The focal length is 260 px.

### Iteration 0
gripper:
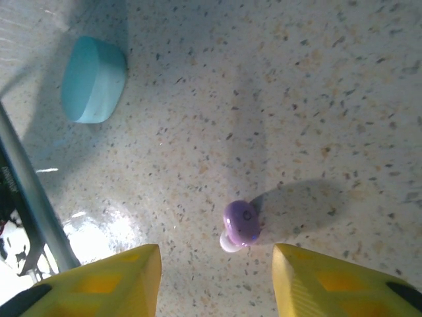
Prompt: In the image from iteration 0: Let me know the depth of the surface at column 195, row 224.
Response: Seen from the camera, the surface at column 195, row 224 lies at a depth of 5.9 inches.


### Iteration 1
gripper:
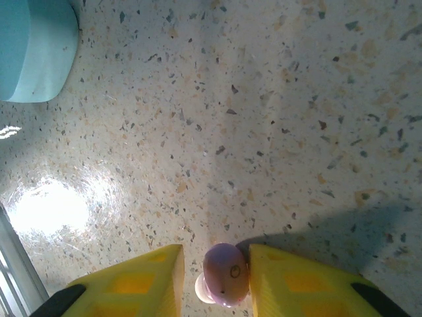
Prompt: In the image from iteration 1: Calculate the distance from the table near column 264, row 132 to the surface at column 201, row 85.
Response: The segment joining the table near column 264, row 132 and the surface at column 201, row 85 has a length of 1.2 inches.


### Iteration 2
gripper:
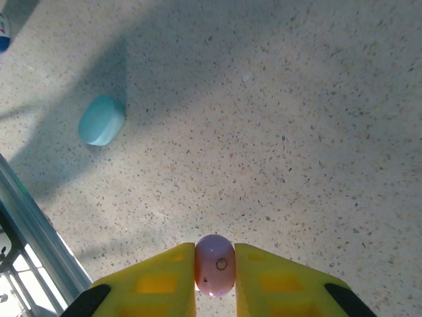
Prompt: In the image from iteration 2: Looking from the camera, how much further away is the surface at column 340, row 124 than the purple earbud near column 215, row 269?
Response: The surface at column 340, row 124 is more remote from the camera than the purple earbud near column 215, row 269 by 5.3 inches.

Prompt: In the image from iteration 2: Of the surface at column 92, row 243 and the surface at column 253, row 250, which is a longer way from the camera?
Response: Of the surface at column 92, row 243 and the surface at column 253, row 250, the more remote from the camera is the surface at column 92, row 243.

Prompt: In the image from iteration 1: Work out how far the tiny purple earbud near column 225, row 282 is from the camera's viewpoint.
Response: The range from the camera to the tiny purple earbud near column 225, row 282 is 3.4 inches.

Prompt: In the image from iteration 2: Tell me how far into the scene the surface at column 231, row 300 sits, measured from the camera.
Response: The range from the camera to the surface at column 231, row 300 is 9.3 inches.

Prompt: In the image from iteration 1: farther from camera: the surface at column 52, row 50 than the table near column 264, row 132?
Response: Yes.

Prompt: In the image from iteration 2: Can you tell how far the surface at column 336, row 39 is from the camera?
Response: From the lens, the surface at column 336, row 39 is about 9.1 inches away.

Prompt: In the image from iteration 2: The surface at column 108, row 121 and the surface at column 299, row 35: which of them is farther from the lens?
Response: Seen from the camera, of the surface at column 108, row 121 and the surface at column 299, row 35 the further one is the surface at column 108, row 121.

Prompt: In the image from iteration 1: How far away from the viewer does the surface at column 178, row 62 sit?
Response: Along the camera's viewing axis, the surface at column 178, row 62 is 3.9 inches out.

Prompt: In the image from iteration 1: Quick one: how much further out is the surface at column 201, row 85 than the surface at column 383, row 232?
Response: The front-to-back separation from the surface at column 383, row 232 back to the surface at column 201, row 85 is 0.9 inches.

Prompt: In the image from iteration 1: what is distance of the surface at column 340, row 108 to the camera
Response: The distance between the lens and the surface at column 340, row 108 is 2.8 inches.

